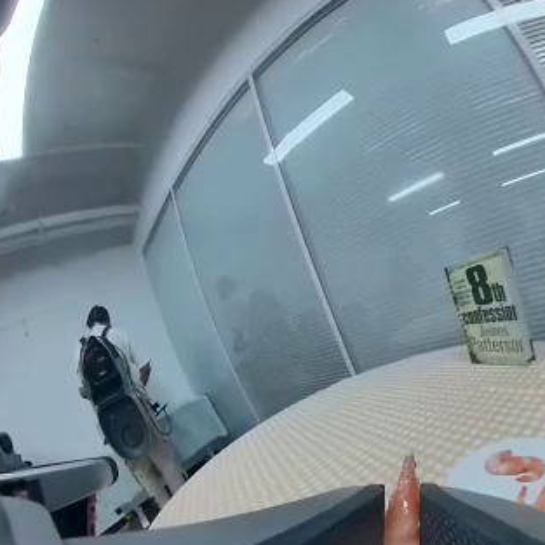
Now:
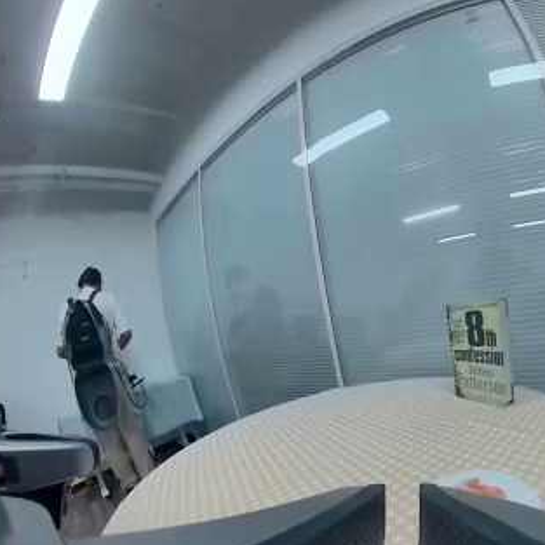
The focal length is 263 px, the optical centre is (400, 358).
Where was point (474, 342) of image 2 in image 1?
[481, 300]
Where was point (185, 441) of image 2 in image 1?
[211, 456]
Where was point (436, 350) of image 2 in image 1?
[444, 322]
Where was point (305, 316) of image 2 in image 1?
[305, 313]
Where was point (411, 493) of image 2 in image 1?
[437, 477]
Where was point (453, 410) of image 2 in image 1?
[471, 377]
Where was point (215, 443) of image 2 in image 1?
[236, 451]
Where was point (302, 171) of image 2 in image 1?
[273, 170]
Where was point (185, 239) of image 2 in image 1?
[173, 261]
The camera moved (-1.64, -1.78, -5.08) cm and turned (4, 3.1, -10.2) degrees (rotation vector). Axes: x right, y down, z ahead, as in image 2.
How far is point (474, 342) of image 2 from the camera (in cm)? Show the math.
Match in image 1: (481, 300)
Lens distortion: small
With the camera's turn undone = (481, 300) rotated by (-4, -3.1, 10.2) degrees = (472, 333)
Disparity in y = 333 - 342 = -9 px, too small to triangulate
Depth ≈ 62.4 cm
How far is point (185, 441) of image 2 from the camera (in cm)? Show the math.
Match in image 1: (211, 456)
Lens distortion: too large to triangulate
Depth ≈ 206.9 cm
